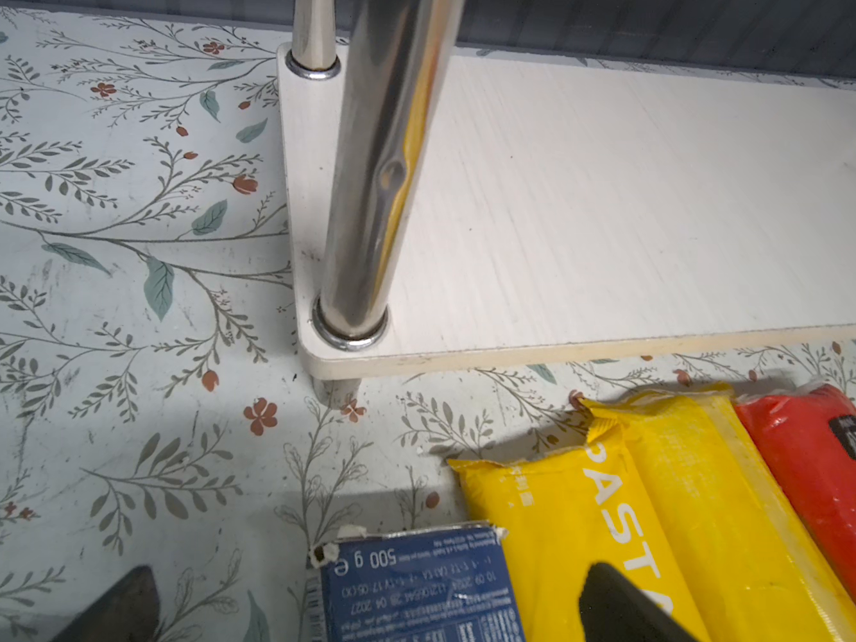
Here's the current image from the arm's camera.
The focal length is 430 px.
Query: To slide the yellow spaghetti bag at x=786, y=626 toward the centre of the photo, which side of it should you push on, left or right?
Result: right
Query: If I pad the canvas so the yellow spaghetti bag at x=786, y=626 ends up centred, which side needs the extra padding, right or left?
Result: right
